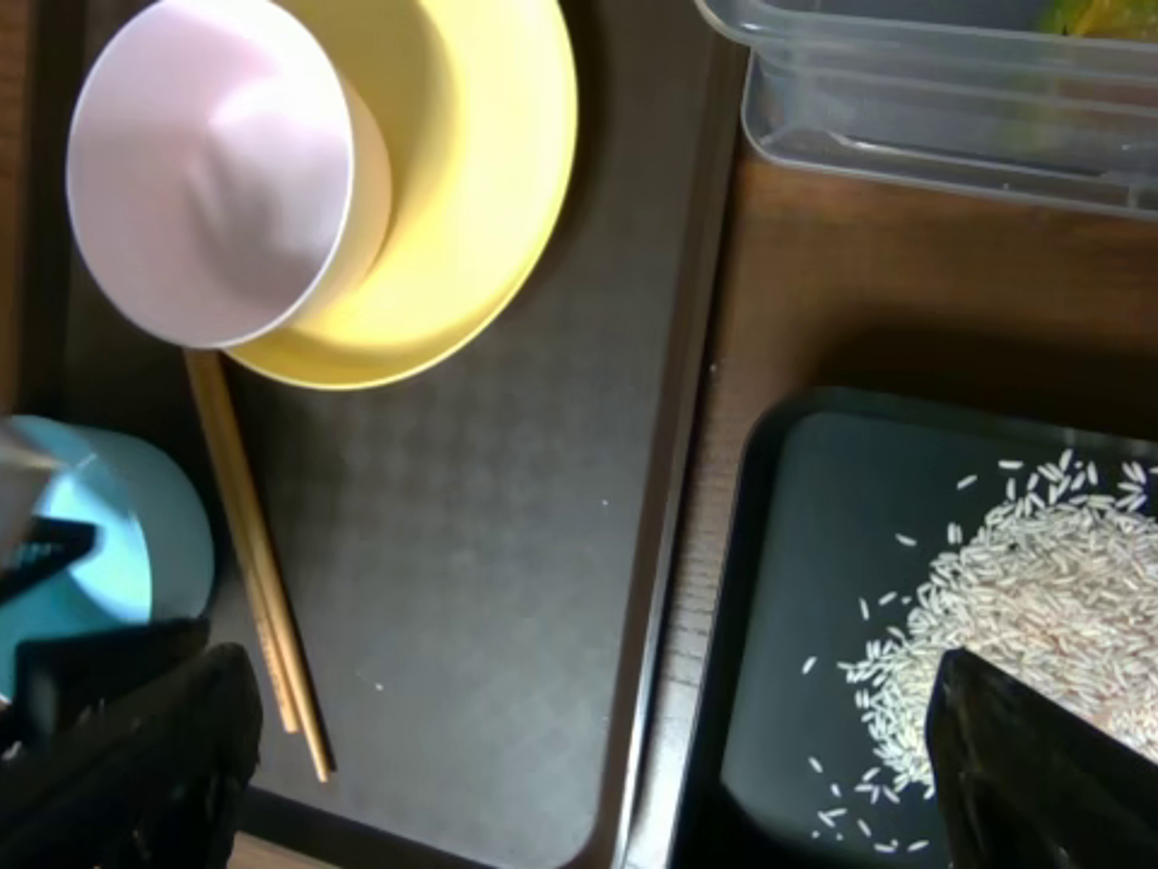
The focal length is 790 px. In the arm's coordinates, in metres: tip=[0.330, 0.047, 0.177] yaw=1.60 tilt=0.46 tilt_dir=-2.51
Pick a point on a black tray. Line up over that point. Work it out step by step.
Black tray: at (862, 457)
Where the gripper would land: (722, 515)
Offset right in the picture ≈ 0.044 m
Offset up in the picture ≈ 0.018 m
Picture right, in the arm's axes = (cos(yaw), sin(yaw)) = (cos(1.60), sin(1.60)) = (-0.029, 1.000)
Picture up, in the arm's axes = (-sin(yaw), cos(yaw)) = (-1.000, -0.029)
Move = offset right × picture right + offset up × picture up = 0.044 × (-0.029, 1.000) + 0.018 × (-1.000, -0.029) = (-0.019, 0.043) m
Goal = tip + move = (0.330, 0.047) + (-0.019, 0.043) = (0.311, 0.090) m
Distance to move = √((-0.019)² + 0.043²) = 0.047 m
Already lined up (within 0.02 m)? 0.047 ≥ 0.02, so no
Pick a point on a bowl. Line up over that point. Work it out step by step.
Bowl: at (230, 182)
Where the gripper would land: (722, 515)
Offset right in the picture ≈ -0.196 m
Offset up in the picture ≈ 0.122 m
Picture right, in the arm's axes = (cos(yaw), sin(yaw)) = (cos(1.60), sin(1.60)) = (-0.029, 1.000)
Picture up, in the arm's axes = (-sin(yaw), cos(yaw)) = (-1.000, -0.029)
Move = offset right × picture right + offset up × picture up = -0.196 × (-0.029, 1.000) + 0.122 × (-1.000, -0.029) = (-0.116, -0.200) m
Goal = tip + move = (0.330, 0.047) + (-0.116, -0.200) = (0.214, -0.153) m
Distance to move = √((-0.116)² + (-0.200)²) = 0.231 m
Already lined up (within 0.02 m)? 0.231 ≥ 0.02, so no
